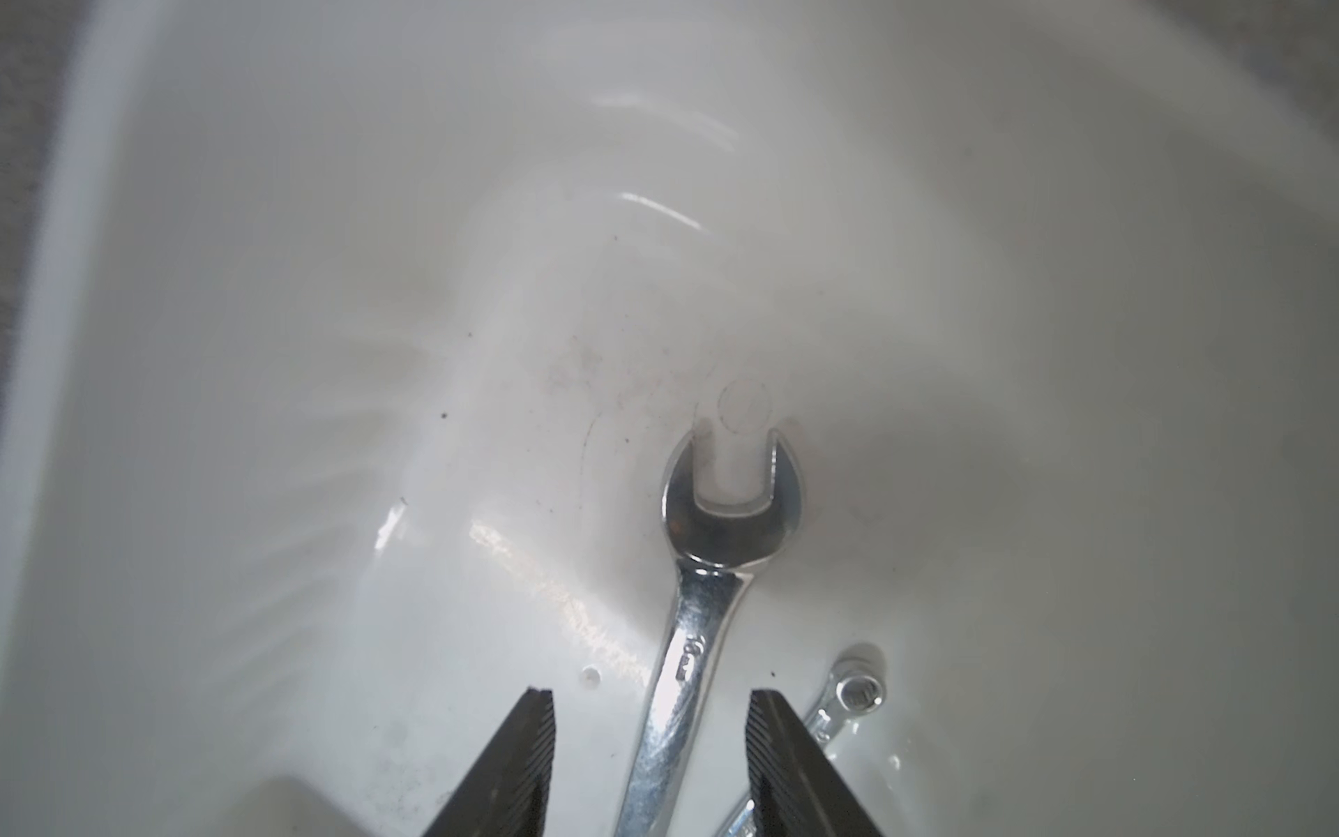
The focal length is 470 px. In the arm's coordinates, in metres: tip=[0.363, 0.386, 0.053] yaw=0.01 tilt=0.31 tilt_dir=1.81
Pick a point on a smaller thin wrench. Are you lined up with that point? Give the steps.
Smaller thin wrench: at (860, 690)
Where the gripper would land: (666, 612)
Offset right in the image ≈ 0.054 m
Offset up in the image ≈ -0.020 m
Image right, in the arm's axes = (cos(yaw), sin(yaw)) = (cos(0.01), sin(0.01)) = (1.000, 0.010)
Image up, in the arm's axes = (-sin(yaw), cos(yaw)) = (-0.010, 1.000)
Move = offset right * image right + offset up * image up = 0.054 * (1.000, 0.010) + (-0.020) * (-0.010, 1.000) = (0.054, -0.019) m
Target = tip + move = (0.363, 0.386) + (0.054, -0.019) = (0.417, 0.367) m
Length of the move = sqrt(0.054^2 + (-0.019)^2) = 0.057 m
Lined up (within 0.02 m)? 0.057 >= 0.02, so no
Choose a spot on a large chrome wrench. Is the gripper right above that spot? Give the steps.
Large chrome wrench: at (727, 539)
Where the gripper would land: (666, 612)
Offset right in the image ≈ 0.016 m
Offset up in the image ≈ 0.021 m
Image right, in the arm's axes = (cos(yaw), sin(yaw)) = (cos(0.01), sin(0.01)) = (1.000, 0.010)
Image up, in the arm's axes = (-sin(yaw), cos(yaw)) = (-0.010, 1.000)
Move = offset right * image right + offset up * image up = 0.016 * (1.000, 0.010) + 0.021 * (-0.010, 1.000) = (0.016, 0.021) m
Target = tip + move = (0.363, 0.386) + (0.016, 0.021) = (0.379, 0.407) m
Length of the move = sqrt(0.016^2 + 0.021^2) = 0.026 m
Lined up (within 0.02 m)? 0.026 >= 0.02, so no
